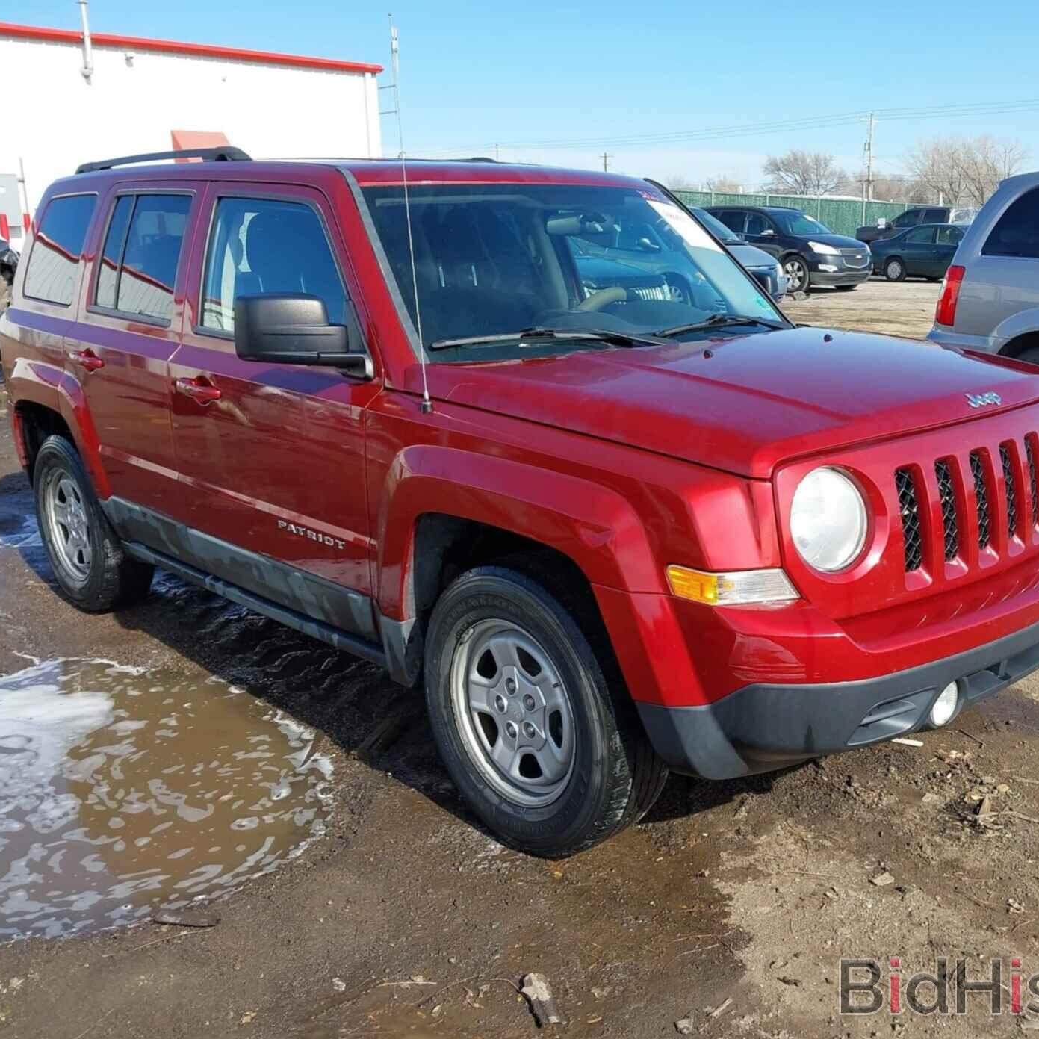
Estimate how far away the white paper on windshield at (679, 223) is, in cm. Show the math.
Opposite edges: (648, 197), (707, 250)
Physical size ≈ 31.5 cm
Apparent size = √((707 − 648)² + (250 − 197)²) = 79 px
Focal length ≈ 1170 px
Distance = focal length × physical size / apparent size = 1170 × 31.5 / 79 = 466.5 cm
